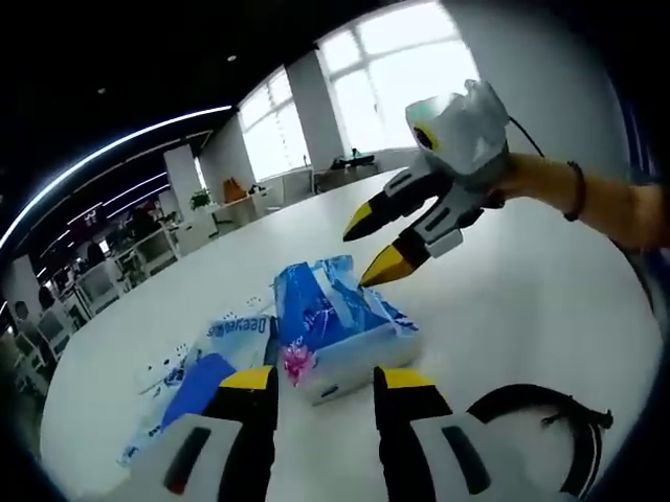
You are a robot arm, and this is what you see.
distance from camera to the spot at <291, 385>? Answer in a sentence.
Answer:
It's roughly 0.17 m from the lens.
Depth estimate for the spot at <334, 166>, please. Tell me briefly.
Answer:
Roughly 2.32 m.
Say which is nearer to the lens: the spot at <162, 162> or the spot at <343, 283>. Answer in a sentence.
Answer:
The nearer one is the spot at <343, 283>.
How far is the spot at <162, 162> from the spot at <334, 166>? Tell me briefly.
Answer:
Looks like 4.83 m.
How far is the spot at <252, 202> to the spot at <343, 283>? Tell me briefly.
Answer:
About 3.14 m.
